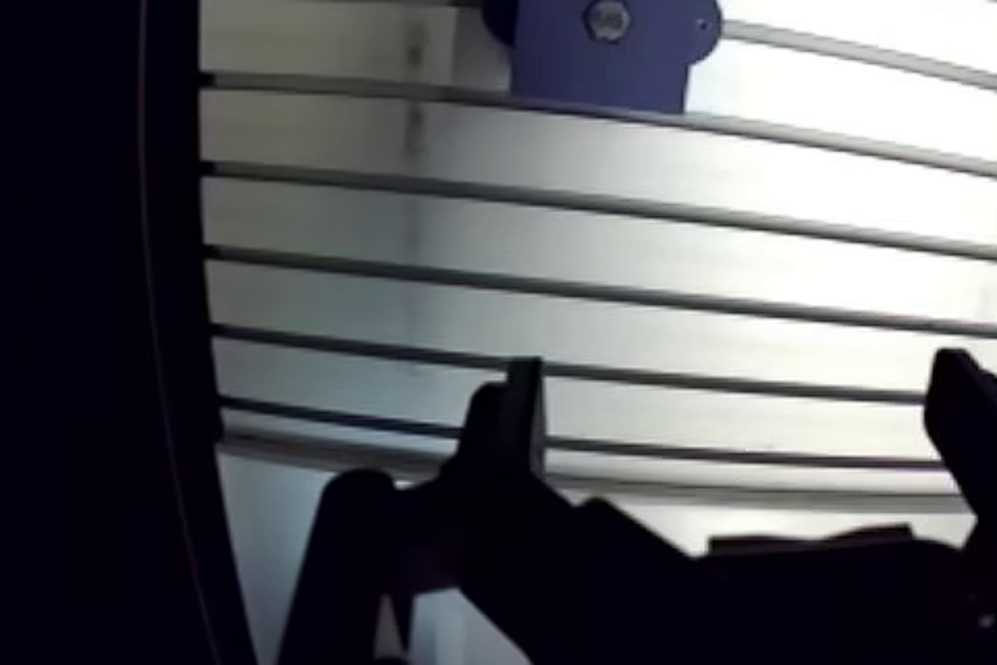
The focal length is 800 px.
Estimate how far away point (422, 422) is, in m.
0.471
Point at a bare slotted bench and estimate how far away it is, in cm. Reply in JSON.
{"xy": [763, 258], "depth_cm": 43.3}
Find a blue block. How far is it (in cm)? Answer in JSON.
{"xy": [553, 59], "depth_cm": 32.2}
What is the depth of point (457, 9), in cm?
37.8
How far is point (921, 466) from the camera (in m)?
0.495
